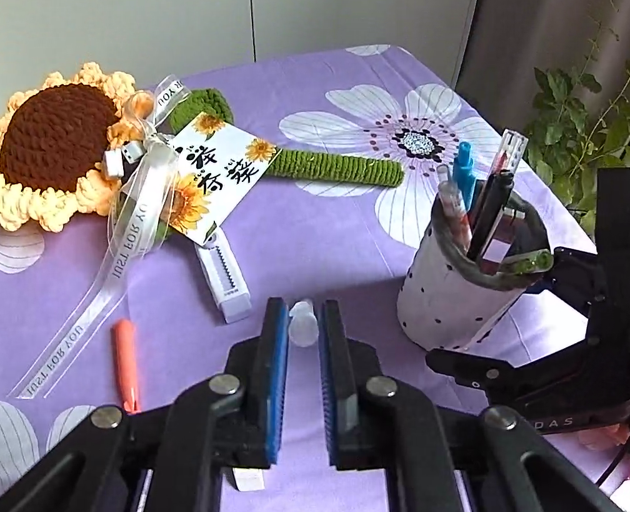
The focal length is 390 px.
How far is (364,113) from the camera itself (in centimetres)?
39.1

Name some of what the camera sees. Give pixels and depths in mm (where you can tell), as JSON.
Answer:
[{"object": "orange pen", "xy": [125, 361], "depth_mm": 225}, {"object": "white correction tape", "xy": [221, 275], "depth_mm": 263}, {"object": "purple tablecloth", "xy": [338, 243], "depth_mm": 297}, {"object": "clear pen", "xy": [302, 329]}]

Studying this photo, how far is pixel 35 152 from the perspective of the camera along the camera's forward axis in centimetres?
25.5

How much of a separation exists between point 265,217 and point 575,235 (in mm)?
292

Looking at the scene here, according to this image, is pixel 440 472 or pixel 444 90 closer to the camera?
pixel 440 472

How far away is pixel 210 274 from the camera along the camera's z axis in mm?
262

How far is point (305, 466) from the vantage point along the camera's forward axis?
20.6 cm

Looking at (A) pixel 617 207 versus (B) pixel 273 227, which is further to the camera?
(B) pixel 273 227

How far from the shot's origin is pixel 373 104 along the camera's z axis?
0.402 meters

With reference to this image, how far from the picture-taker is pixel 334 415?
74 mm

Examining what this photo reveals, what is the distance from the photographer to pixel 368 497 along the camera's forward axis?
19.5 cm

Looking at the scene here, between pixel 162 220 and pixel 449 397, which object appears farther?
pixel 162 220

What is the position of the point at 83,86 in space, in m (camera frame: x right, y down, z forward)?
(-0.225, -0.158, 0.295)

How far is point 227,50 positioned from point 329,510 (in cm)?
68.9

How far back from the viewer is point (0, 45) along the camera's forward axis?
0.398 metres

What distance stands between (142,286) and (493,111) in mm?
930

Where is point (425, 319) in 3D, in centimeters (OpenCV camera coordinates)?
(6.7, 3.9, 22.5)

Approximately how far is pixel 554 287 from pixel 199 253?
25.4cm
